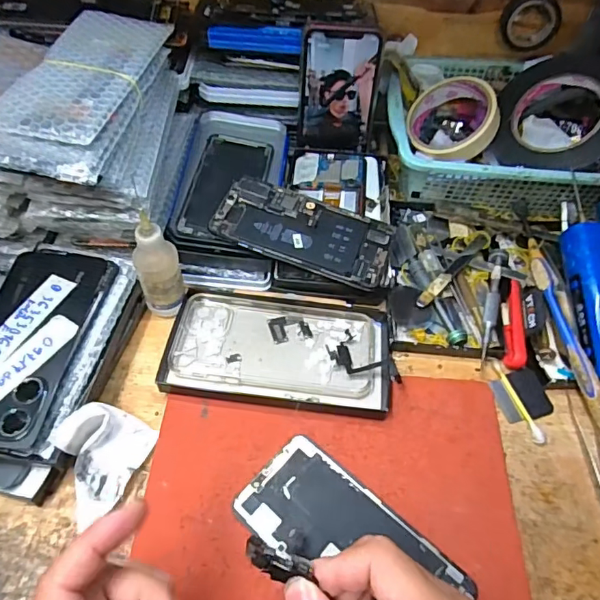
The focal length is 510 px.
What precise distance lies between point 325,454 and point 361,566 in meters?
0.137

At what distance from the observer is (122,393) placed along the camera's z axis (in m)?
0.395

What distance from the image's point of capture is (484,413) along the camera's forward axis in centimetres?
39.4

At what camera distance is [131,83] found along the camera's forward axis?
39.4 cm

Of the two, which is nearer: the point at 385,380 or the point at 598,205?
the point at 385,380

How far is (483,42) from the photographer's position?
0.546 meters

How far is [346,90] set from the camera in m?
0.487

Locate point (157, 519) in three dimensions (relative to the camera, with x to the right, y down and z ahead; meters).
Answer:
(-0.095, 0.146, 0.336)

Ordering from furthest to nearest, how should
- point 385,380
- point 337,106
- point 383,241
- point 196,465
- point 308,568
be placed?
point 337,106 → point 383,241 → point 385,380 → point 196,465 → point 308,568

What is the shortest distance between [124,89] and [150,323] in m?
0.188

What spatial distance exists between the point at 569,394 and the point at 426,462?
0.139m

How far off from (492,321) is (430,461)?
0.131m

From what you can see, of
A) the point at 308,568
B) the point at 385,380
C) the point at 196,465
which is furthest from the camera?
the point at 385,380

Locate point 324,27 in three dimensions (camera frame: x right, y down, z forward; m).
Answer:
(0.022, -0.240, 0.446)

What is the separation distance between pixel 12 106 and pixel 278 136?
9.70 inches

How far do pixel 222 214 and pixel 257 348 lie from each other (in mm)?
123

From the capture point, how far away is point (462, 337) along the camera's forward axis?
0.416 metres

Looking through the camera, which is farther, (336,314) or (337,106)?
(337,106)

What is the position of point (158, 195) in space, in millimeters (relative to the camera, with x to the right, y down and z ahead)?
(-126, -93, 448)

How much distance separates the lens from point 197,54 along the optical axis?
0.507m

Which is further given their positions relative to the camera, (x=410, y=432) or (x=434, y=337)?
(x=434, y=337)

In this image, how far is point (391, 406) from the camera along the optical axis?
393 millimetres

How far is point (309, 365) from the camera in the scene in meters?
0.408
